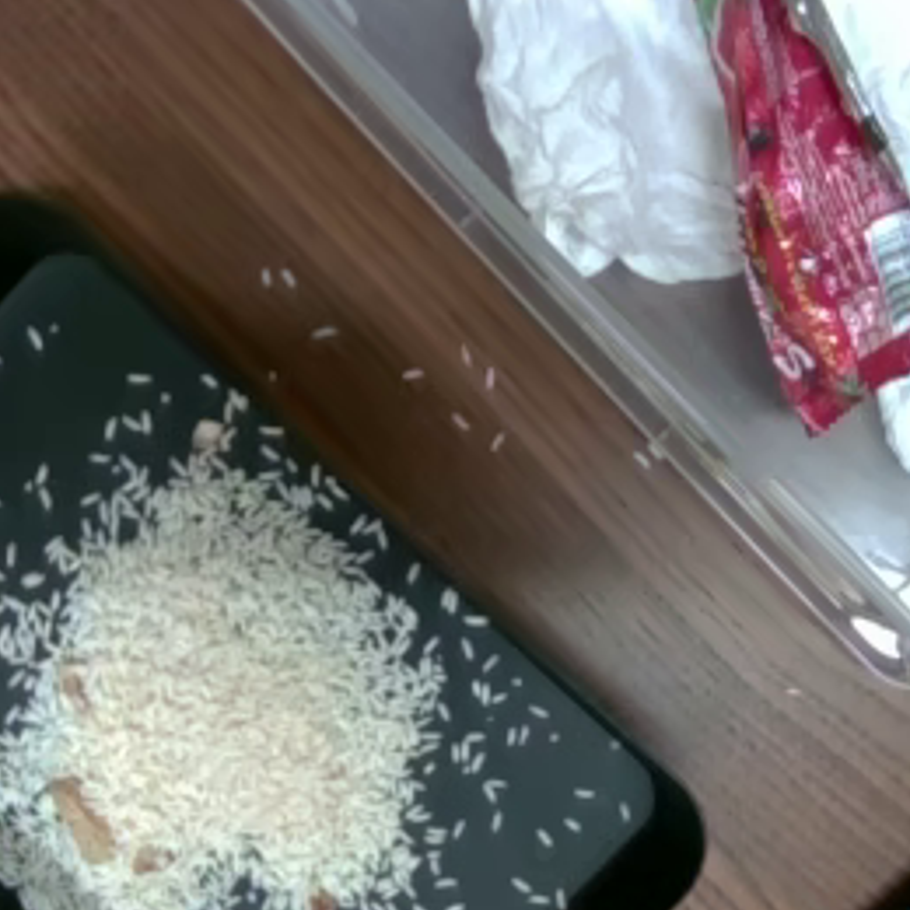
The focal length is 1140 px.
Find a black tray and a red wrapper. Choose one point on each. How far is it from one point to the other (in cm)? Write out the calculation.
Black tray: pixel (5, 341), depth ≈ 33.1 cm
Red wrapper: pixel (845, 278), depth ≈ 31.8 cm
Offset in the image plane ≈ 24.3 cm
Depth offset = 33.1 − 31.8 = 1.3 cm
Straight-line distance = √(offset in the image plane² + depth offset²) = √(24.3² + 1.3²) = 24.3 cm
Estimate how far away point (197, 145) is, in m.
0.330
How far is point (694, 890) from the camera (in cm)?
37.3
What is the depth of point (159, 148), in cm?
32.9
